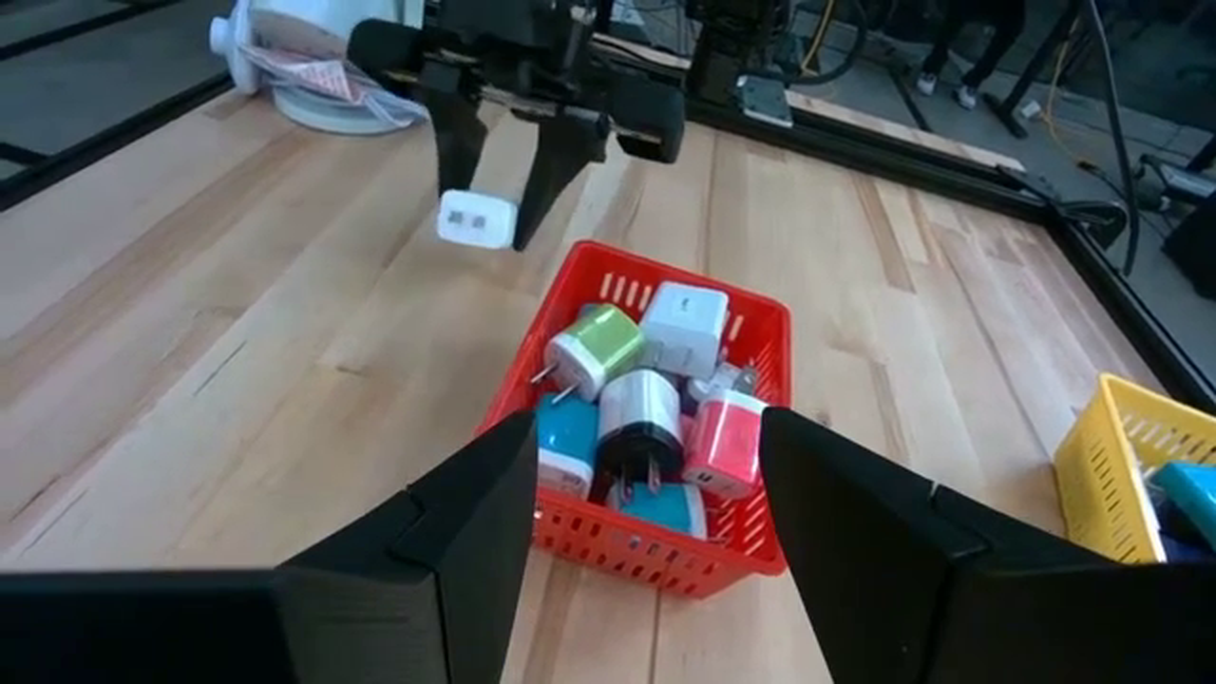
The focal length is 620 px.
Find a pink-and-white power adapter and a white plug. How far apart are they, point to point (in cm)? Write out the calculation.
Pink-and-white power adapter: at (724, 439), depth: about 23.9 cm
White plug: at (475, 221), depth: about 33.0 cm
Difference in the image plane: about 15.3 cm
Depth difference = 33.0 - 23.9 = 9.1 cm
Distance = sqrt(difference in the image plane^2 + depth difference^2) = sqrt(15.3^2 + 9.1^2) = 17.8 cm
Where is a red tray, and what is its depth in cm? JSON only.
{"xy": [597, 538], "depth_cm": 22.1}
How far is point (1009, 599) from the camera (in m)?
0.05
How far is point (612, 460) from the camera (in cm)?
23.8
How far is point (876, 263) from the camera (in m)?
0.49
